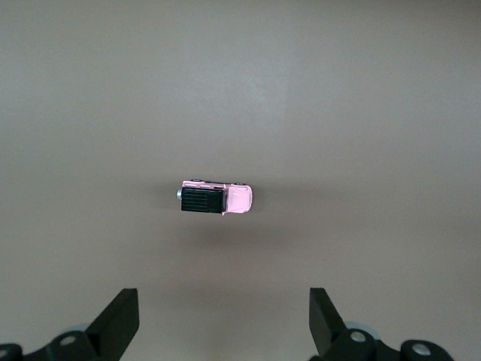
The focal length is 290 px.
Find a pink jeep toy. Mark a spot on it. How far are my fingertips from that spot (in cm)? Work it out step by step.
Where the fingertips would meet: at (224, 293), depth: about 16.4 cm
Pink jeep toy: at (209, 197), depth: about 49.2 cm
Ahead = object depth - fingertip depth = 49.2 - 16.4 = 32.8 cm
Right of the fingertips: about -4.6 cm
Down from the fingertips: about -3.9 cm
Straight-line distance = sqrt(ahead^2 + right^2 + down^2) = sqrt(32.8^2 + (-4.6)^2 + (-3.9)^2) = 33.3 cm
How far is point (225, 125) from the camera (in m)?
0.527
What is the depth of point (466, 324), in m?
0.587
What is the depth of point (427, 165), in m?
0.535
